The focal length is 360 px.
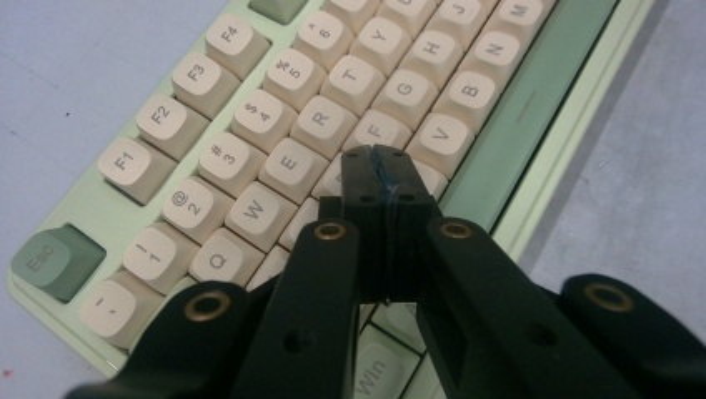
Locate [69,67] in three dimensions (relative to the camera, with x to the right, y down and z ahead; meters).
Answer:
(-0.148, -0.069, 0.186)

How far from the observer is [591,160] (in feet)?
0.448

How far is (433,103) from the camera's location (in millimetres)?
125

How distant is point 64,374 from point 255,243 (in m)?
0.098

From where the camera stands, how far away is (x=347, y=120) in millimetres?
122

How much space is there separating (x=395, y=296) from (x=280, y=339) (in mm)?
41

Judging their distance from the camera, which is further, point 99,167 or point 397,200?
point 99,167

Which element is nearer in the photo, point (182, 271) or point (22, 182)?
point (182, 271)

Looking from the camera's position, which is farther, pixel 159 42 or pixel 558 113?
pixel 159 42

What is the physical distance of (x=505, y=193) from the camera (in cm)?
11.1

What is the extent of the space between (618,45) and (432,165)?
0.275 ft

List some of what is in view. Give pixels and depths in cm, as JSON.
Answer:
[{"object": "green space bar", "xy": [533, 100], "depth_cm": 11.6}]

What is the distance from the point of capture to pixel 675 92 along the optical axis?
141 millimetres

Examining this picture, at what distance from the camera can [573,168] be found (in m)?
0.136

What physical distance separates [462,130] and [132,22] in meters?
0.185

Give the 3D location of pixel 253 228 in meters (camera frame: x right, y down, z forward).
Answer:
(-0.031, 0.009, 0.112)

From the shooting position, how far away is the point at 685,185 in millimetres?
129

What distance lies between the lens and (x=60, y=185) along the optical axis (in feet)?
0.537
